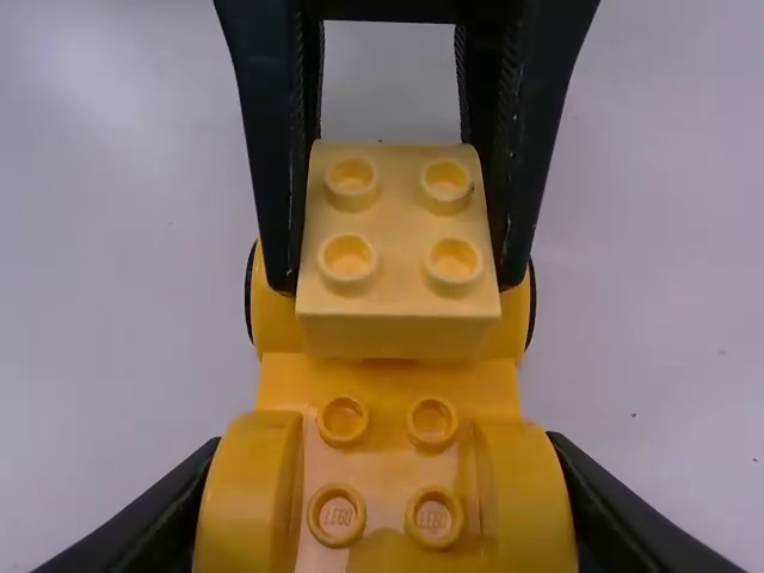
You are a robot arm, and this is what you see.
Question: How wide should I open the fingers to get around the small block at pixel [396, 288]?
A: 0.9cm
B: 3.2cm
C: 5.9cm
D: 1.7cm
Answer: B: 3.2cm

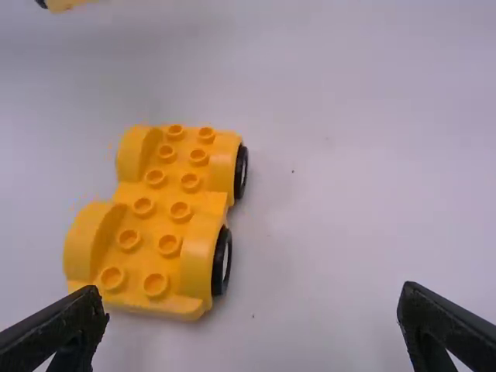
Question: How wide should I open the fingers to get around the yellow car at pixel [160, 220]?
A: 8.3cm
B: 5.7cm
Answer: B: 5.7cm

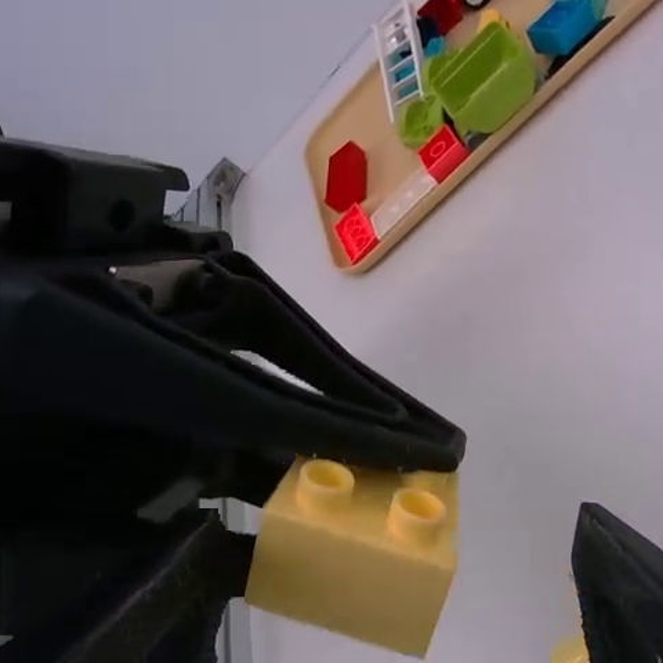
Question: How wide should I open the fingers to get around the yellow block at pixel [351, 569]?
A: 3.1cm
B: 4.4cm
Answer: A: 3.1cm

